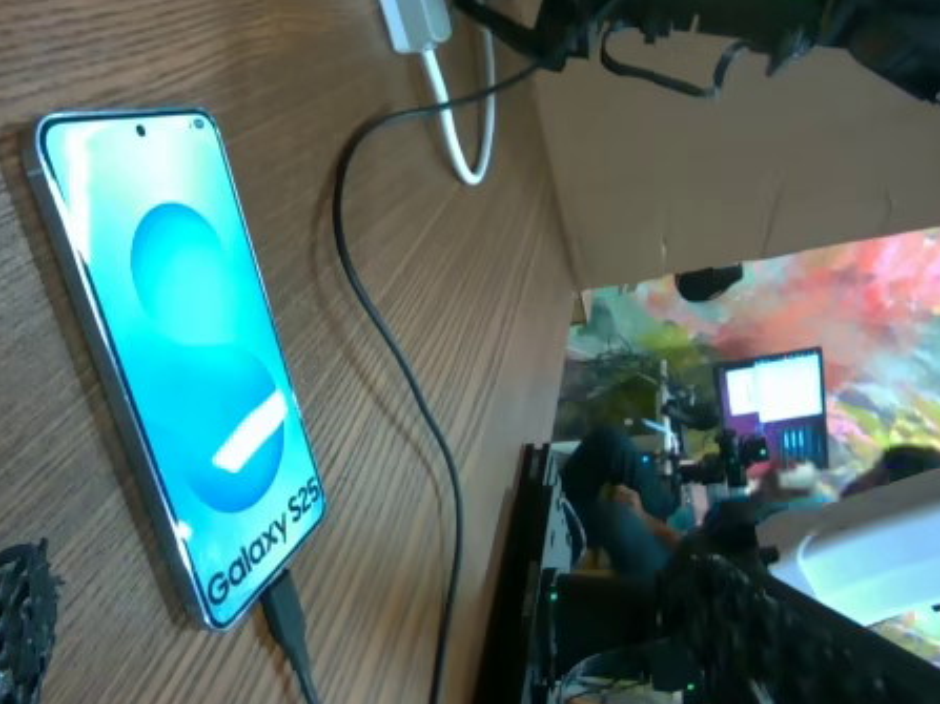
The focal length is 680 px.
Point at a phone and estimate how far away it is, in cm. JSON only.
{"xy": [129, 167], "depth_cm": 18.1}
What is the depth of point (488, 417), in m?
0.47
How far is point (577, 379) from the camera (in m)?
2.39
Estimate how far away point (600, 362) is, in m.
2.45
